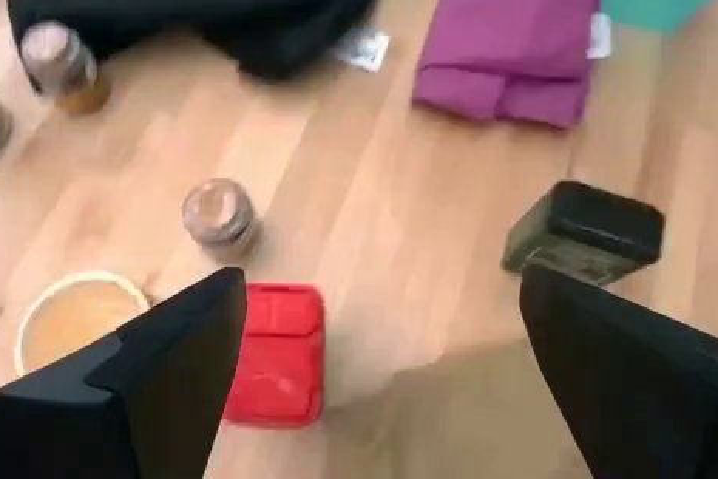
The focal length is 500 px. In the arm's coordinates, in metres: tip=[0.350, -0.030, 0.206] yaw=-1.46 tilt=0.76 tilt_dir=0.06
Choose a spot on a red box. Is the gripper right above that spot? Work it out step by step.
Red box: at (272, 354)
Going straight down, the gripper lands at: (332, 378)
Offset right in the image ≈ -0.031 m
Offset up in the image ≈ 0.004 m
Image right, in the arm's axes = (cos(yaw), sin(yaw)) = (cos(-1.46), sin(-1.46)) = (0.111, -0.994)
Image up, in the arm's axes = (-sin(yaw), cos(yaw)) = (0.994, 0.111)
Move = offset right × image right + offset up × image up = -0.031 × (0.111, -0.994) + 0.004 × (0.994, 0.111) = (0.001, 0.031) m
Target = tip + move = (0.350, -0.030) + (0.001, 0.031) = (0.351, 0.001) m
Length of the move = √(0.001² + 0.031²) = 0.031 m
Lined up (within 0.02 m)? 0.031 ≥ 0.02, so no
